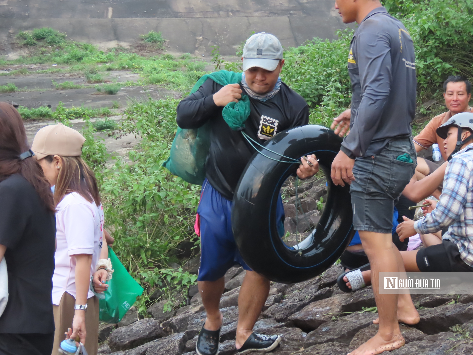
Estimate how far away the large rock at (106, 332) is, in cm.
512.5
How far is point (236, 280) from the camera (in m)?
5.207
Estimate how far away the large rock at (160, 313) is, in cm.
530.5
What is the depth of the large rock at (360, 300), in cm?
340.4
